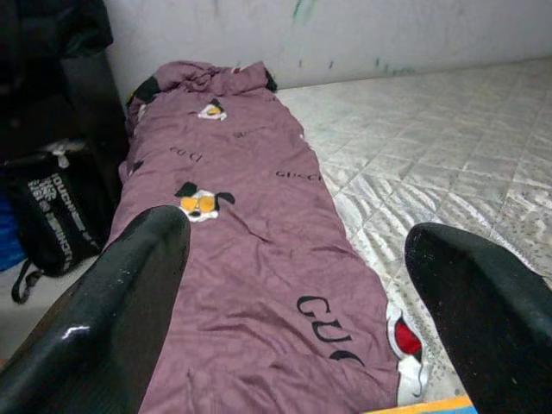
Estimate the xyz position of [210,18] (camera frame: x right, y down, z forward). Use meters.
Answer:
(-0.224, -0.616, 1.143)

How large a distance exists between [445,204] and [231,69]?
877 millimetres

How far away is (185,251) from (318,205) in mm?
539

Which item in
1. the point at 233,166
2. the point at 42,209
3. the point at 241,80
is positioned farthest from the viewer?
the point at 241,80

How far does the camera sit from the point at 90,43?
840mm

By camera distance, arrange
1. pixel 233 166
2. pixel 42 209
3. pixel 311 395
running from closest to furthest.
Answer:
pixel 311 395 → pixel 233 166 → pixel 42 209

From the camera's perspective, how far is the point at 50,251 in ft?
3.393

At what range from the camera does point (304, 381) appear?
329mm

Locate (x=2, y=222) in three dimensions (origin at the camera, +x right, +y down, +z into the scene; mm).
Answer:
(-832, 47, 1051)

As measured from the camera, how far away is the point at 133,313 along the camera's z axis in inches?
2.54

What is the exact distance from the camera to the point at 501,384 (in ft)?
0.206

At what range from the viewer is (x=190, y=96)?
1089mm

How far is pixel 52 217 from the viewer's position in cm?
99.9

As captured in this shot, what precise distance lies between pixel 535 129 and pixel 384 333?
79.0 cm

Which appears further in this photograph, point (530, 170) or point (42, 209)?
point (42, 209)

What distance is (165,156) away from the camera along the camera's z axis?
82.3 cm

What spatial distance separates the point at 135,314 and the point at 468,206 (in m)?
0.679

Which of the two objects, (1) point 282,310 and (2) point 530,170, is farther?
(2) point 530,170

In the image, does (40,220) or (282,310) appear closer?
(282,310)

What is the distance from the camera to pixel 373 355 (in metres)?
0.381

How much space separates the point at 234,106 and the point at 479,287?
3.370ft

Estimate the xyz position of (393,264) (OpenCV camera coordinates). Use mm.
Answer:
(175, 88, 529)

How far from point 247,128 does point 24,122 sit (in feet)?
1.834
